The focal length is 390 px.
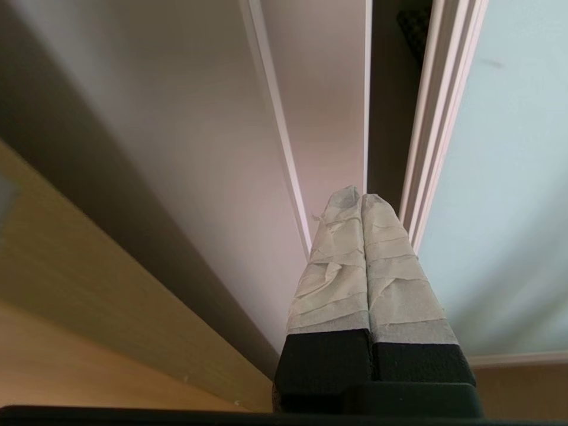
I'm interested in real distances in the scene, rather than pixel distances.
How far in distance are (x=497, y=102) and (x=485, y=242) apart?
220 mm

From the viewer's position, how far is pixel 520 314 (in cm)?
64.8

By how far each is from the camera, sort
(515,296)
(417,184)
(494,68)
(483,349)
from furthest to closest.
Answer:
(483,349)
(515,296)
(417,184)
(494,68)

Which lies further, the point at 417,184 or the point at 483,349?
the point at 483,349

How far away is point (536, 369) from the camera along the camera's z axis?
92.3cm

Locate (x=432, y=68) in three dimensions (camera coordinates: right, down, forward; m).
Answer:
(0.104, -0.100, 0.260)

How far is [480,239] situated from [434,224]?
7.2cm

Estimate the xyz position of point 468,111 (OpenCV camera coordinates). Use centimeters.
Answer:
(14.3, -7.9, 28.6)

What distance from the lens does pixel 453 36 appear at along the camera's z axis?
0.24 m

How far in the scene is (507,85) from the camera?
0.869 ft

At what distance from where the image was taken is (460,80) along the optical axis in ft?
0.86

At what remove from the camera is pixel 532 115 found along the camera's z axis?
0.933 ft

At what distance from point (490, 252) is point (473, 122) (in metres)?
0.23

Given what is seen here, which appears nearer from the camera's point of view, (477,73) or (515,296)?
(477,73)

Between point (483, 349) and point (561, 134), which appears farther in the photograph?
point (483, 349)

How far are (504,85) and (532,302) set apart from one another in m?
0.48

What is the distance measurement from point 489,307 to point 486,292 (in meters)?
0.07

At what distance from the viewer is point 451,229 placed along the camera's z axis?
0.42 meters

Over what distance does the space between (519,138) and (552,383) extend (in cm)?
90.8

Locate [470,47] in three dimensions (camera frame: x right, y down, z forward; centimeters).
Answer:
(12.2, -10.8, 24.2)

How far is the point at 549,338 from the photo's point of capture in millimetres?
767

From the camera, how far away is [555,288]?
21.76 inches

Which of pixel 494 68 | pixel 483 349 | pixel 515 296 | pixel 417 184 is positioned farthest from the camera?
pixel 483 349
